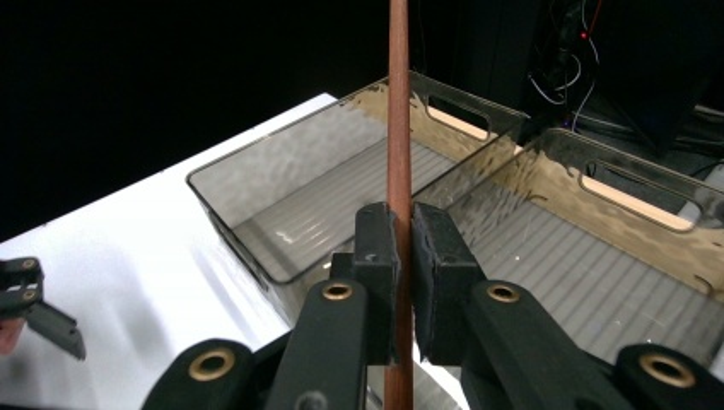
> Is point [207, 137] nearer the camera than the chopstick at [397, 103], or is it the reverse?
chopstick at [397, 103]
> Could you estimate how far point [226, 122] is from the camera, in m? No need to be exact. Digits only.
0.99
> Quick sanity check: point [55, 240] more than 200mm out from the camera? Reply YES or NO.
YES
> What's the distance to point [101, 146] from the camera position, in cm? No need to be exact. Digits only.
79
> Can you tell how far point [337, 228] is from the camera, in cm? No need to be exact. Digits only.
35
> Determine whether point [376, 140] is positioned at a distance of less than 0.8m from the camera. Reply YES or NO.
YES
